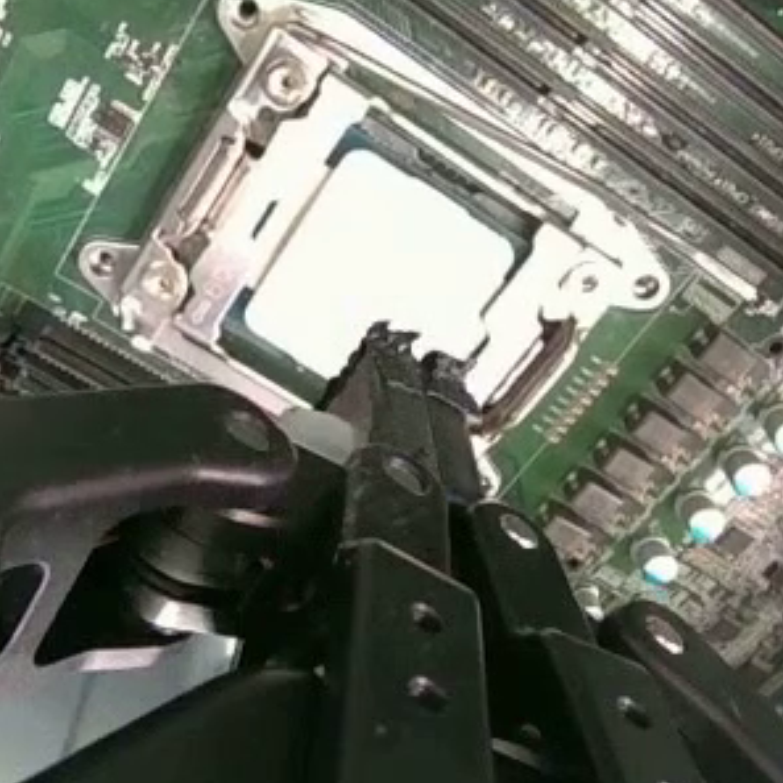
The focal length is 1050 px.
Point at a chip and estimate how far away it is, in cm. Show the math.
Pixel: (383, 257)
Edge pixels: (322, 375), (447, 195)
Size in pixels = √((447 − 322)² + (375 − 195)²) = 219 px
True size ≈ 4.3 cm
Depth = focal length × true size / size in pixels = 1050 × 4.3 / 219 = 20.6 cm
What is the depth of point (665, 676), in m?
0.109
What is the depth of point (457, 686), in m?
0.085
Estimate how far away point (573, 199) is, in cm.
20.0
